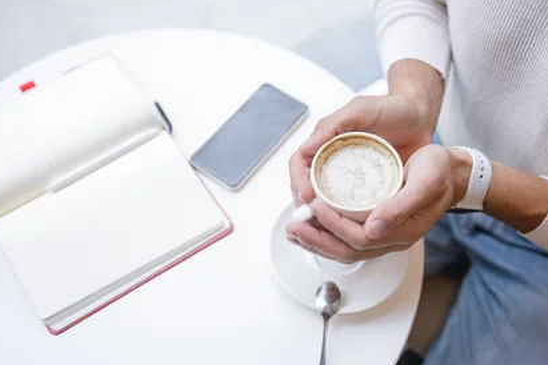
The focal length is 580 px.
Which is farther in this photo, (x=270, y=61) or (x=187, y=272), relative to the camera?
(x=270, y=61)

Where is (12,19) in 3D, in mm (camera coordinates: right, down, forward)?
(-842, -525, 1935)

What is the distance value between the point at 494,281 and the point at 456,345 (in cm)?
13

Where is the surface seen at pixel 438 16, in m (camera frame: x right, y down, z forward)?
(0.29, -0.30, 1.04)

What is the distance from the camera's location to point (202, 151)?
95 cm

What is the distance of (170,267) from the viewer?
87cm

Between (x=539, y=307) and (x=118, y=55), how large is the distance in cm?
85

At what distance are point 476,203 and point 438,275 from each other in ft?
0.96

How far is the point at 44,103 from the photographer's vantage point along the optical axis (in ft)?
3.14

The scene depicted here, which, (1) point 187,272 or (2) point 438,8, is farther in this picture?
(2) point 438,8

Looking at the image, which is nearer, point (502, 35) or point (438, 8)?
point (502, 35)

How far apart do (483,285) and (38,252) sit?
2.41 ft

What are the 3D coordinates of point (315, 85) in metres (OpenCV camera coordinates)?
(0.07, -0.17, 1.02)

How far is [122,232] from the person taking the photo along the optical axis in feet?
2.89

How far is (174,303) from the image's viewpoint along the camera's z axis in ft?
2.80

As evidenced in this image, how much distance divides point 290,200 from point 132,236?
0.81 feet

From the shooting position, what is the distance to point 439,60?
1000mm

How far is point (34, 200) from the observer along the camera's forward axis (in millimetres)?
909

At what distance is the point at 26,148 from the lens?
905mm

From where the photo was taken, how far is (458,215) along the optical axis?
3.47 ft

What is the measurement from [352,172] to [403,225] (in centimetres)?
10
